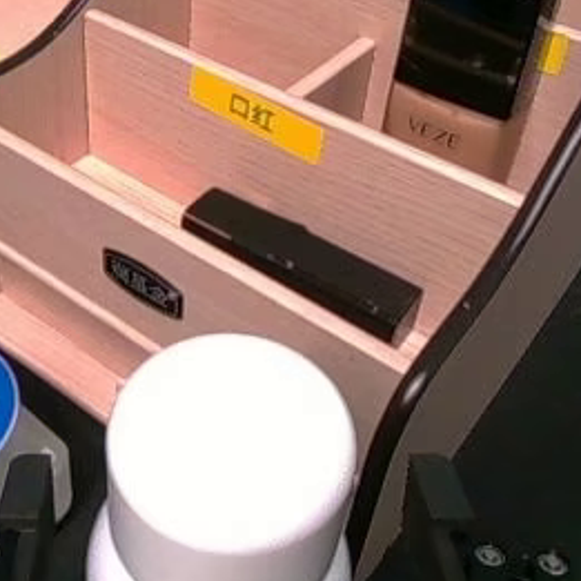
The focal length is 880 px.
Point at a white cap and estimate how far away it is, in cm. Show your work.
Pixel: (228, 432)
Endpoints: (110, 479), (352, 479)
Span in pixels = 352 − 110 = 242 px
Real span ≈ 3.3 cm
Distance = focal length × real span / span in pixels = 880 × 3.3 / 242 = 12.0 cm
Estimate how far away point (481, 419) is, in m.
0.30
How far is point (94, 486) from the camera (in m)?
0.28
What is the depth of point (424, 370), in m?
0.19
